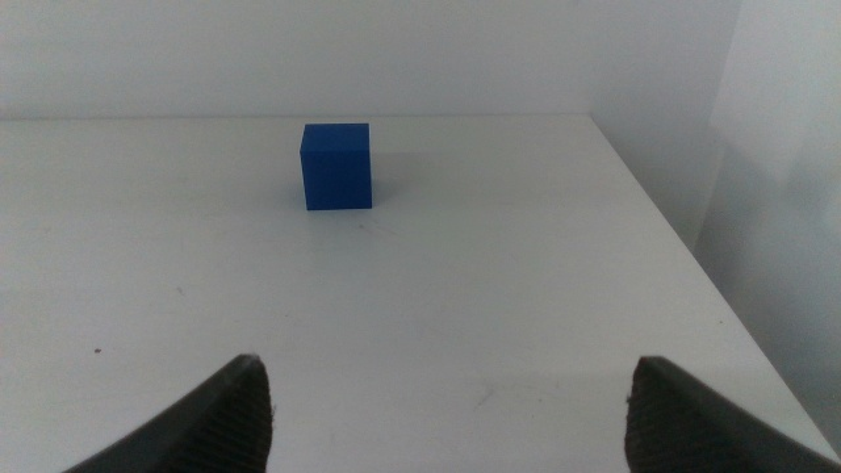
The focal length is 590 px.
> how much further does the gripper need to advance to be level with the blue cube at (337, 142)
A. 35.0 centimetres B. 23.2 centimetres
A
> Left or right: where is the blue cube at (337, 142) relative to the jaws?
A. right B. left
B
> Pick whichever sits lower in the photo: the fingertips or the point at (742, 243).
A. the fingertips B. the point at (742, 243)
A
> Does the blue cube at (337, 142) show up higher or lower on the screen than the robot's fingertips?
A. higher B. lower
A
